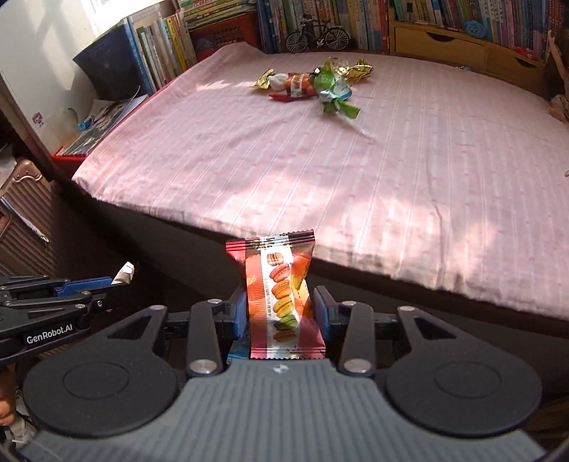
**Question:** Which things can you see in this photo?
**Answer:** I can see a gripper, a packet, a cloth-covered table, some shiny crumpled wrappers, rows of books, a small bicycle ornament and part of another robotic device at the left.

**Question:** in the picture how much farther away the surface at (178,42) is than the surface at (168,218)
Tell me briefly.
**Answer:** by 28.9 centimeters

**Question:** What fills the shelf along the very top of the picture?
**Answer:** A row of books

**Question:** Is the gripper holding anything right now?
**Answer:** Yes, it's holding a shiny red and white snack packet between its fingers.

